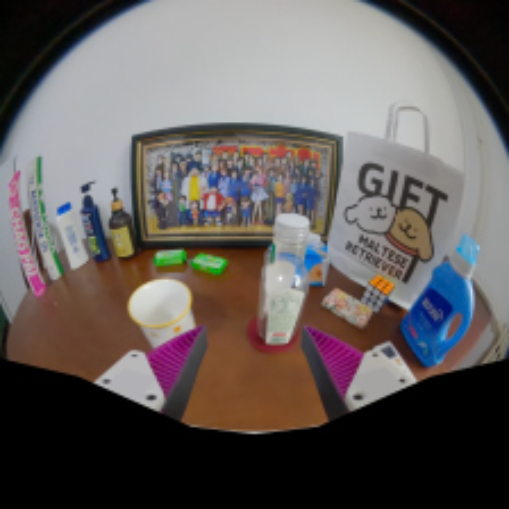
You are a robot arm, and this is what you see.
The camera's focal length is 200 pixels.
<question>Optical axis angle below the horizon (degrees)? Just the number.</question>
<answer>32</answer>
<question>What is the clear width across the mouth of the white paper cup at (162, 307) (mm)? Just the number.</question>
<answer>89</answer>
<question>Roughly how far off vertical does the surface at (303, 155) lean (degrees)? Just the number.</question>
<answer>11</answer>
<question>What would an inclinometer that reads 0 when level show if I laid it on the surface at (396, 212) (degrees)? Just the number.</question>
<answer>87</answer>
